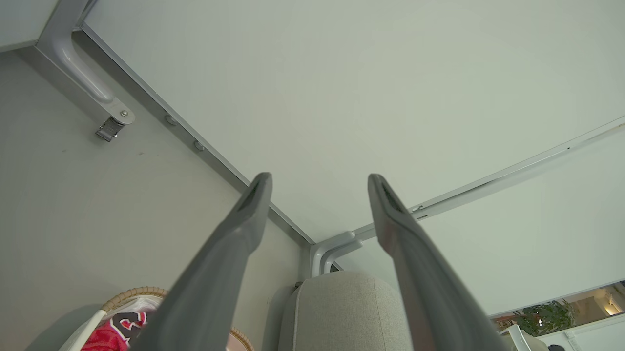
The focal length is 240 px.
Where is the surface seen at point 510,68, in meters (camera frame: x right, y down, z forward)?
(0.473, -0.280, 0.544)

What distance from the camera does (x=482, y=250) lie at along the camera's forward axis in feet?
3.05

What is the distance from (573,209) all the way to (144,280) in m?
1.33

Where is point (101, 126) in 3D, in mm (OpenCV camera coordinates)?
(-466, -125, 489)

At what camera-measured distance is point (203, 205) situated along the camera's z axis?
2.267ft

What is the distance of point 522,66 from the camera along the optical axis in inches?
21.15

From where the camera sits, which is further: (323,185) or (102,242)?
(323,185)

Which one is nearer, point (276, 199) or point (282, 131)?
point (282, 131)

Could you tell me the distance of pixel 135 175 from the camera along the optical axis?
0.56 meters

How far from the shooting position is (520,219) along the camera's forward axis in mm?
822

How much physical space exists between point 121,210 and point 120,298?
0.27 meters

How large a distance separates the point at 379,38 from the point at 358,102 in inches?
5.96

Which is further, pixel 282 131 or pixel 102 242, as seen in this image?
pixel 282 131

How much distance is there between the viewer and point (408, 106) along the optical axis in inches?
24.52

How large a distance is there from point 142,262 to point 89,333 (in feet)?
0.81

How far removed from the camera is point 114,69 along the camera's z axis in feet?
2.04

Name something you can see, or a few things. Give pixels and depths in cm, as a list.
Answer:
- seat (342, 307): 59.2 cm

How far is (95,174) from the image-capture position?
48.2cm
